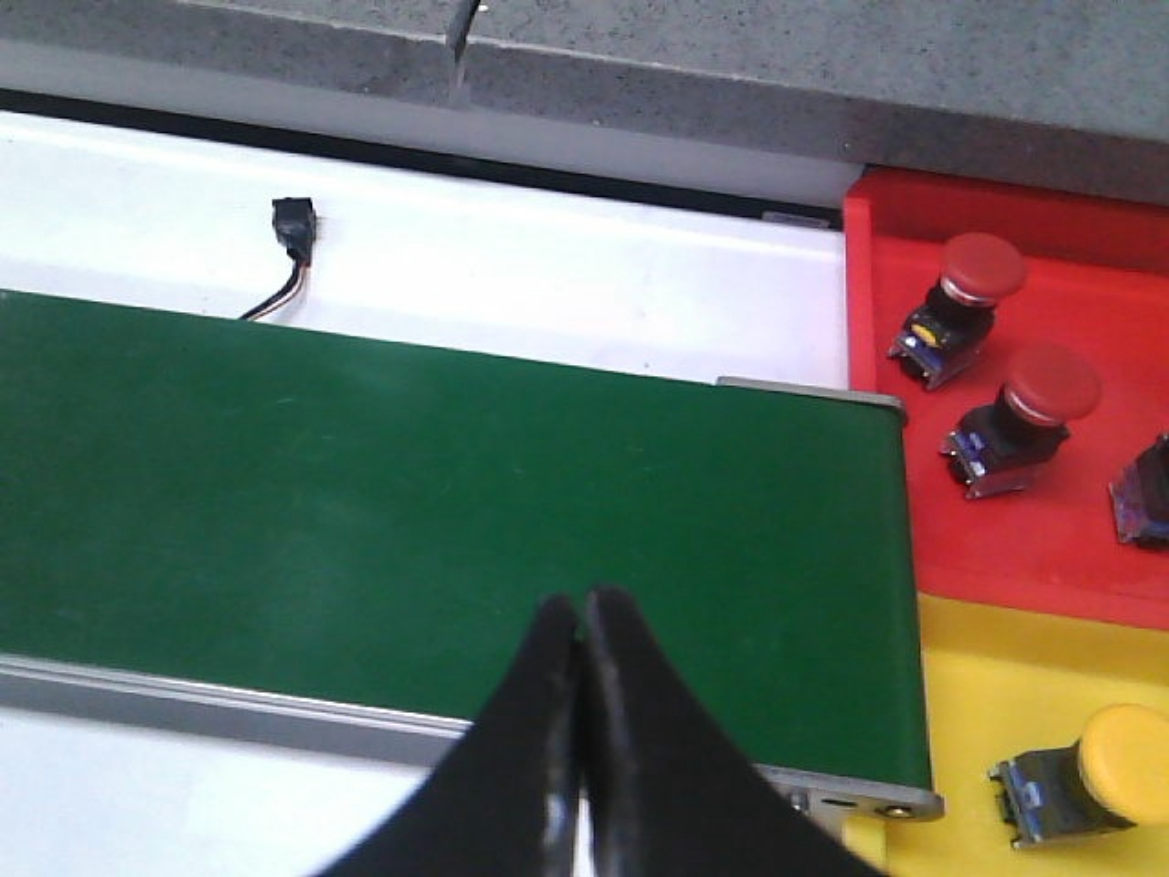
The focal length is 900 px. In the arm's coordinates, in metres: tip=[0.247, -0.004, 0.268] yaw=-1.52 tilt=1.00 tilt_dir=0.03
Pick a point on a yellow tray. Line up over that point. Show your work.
Yellow tray: pixel (1016, 680)
Going straight down, the gripper lands: below the picture
Error right in the picture ~ 0.181 m
Error up in the picture ~ 0.092 m
Picture right, in the arm's axes = (cos(yaw), sin(yaw)) = (cos(-1.52), sin(-1.52)) = (0.051, -0.999)
Picture up, in the arm's axes = (-sin(yaw), cos(yaw)) = (0.999, 0.051)
Move = error right * picture right + error up * picture up = 0.181 * (0.051, -0.999) + 0.092 * (0.999, 0.051) = (0.101, -0.176) m
Goal = tip + move = (0.247, -0.004) + (0.101, -0.176) = (0.348, -0.180) m
Distance to move = sqrt(0.101**2 + (-0.176)**2) = 0.203 m
Lined up before moving (within 0.02 m)? 0.203 >= 0.02, so no
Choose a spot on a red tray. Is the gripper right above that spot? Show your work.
Red tray: pixel (1036, 549)
Going straight down, the gripper lands: below the picture
Error right in the picture ~ 0.207 m
Error up in the picture ~ 0.152 m
Picture right, in the arm's axes = (cos(yaw), sin(yaw)) = (cos(-1.52), sin(-1.52)) = (0.051, -0.999)
Picture up, in the arm's axes = (-sin(yaw), cos(yaw)) = (0.999, 0.051)
Move = error right * picture right + error up * picture up = 0.207 * (0.051, -0.999) + 0.152 * (0.999, 0.051) = (0.162, -0.199) m
Goal = tip + move = (0.247, -0.004) + (0.162, -0.199) = (0.409, -0.203) m
Distance to move = sqrt(0.162**2 + (-0.199)**2) = 0.257 m
Lined up (within 0.02 m)? 0.257 >= 0.02, so no
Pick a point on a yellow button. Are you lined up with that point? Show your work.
Yellow button: pixel (1126, 735)
Going straight down, the gripper lands: below the picture
Error right in the picture ~ 0.174 m
Error up in the picture ~ 0.047 m
Picture right, in the arm's axes = (cos(yaw), sin(yaw)) = (cos(-1.52), sin(-1.52)) = (0.051, -0.999)
Picture up, in the arm's axes = (-sin(yaw), cos(yaw)) = (0.999, 0.051)
Move = error right * picture right + error up * picture up = 0.174 * (0.051, -0.999) + 0.047 * (0.999, 0.051) = (0.056, -0.171) m
Goal = tip + move = (0.247, -0.004) + (0.056, -0.171) = (0.303, -0.175) m
Distance to move = sqrt(0.056**2 + (-0.171)**2) = 0.180 m
Lined up (within 0.02 m)? 0.180 >= 0.02, so no
